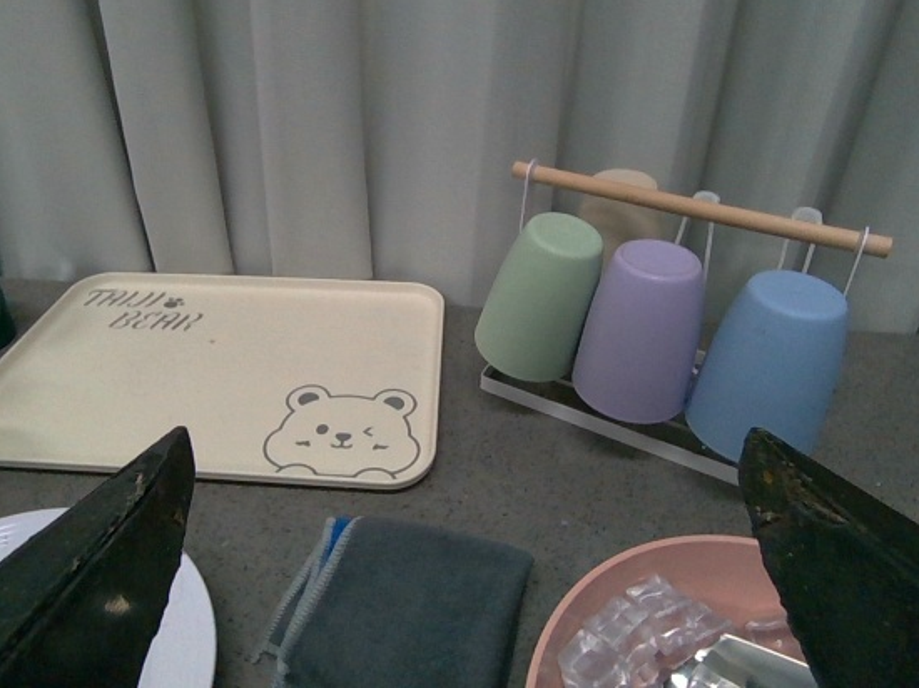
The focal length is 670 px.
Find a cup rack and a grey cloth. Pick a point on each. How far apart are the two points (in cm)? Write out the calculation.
Cup rack: at (670, 441), depth ≈ 48.1 cm
Grey cloth: at (395, 603), depth ≈ 36.8 cm
Difference in the image plane ≈ 21.0 cm
Depth difference = 48.1 − 36.8 = 11.3 cm
Straight-line distance = √(difference in the image plane² + depth difference²) = √(21.0² + 11.3²) = 23.8 cm
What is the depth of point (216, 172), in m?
0.65
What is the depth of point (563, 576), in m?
0.40
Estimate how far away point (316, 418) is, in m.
0.53
